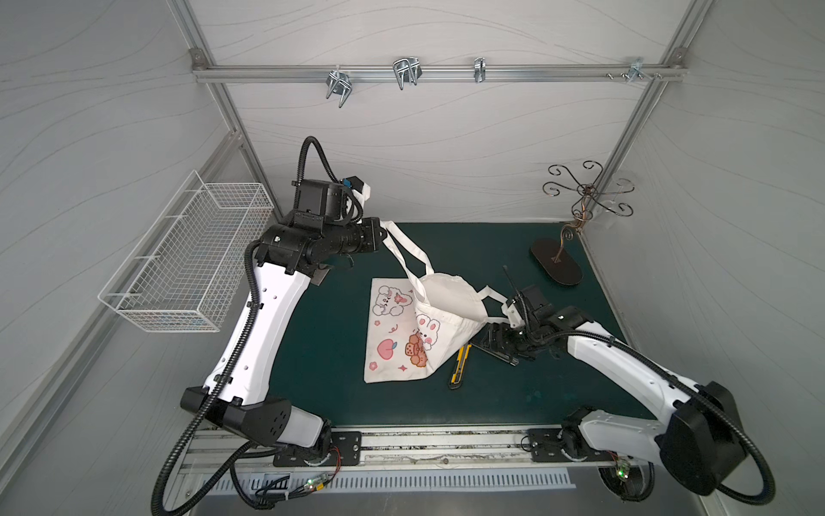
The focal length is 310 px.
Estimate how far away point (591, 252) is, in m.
1.219
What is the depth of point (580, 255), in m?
1.159
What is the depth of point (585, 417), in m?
0.659
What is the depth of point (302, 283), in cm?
45.3
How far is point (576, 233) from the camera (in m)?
1.240
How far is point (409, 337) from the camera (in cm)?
92.0
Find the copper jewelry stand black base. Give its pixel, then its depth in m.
(546, 253), 1.114 m
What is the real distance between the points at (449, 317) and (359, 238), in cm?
34.8
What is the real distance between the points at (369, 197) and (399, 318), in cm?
46.7
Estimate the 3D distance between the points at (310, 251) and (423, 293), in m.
0.383
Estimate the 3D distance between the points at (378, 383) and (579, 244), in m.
0.889
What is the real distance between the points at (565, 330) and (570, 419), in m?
0.248
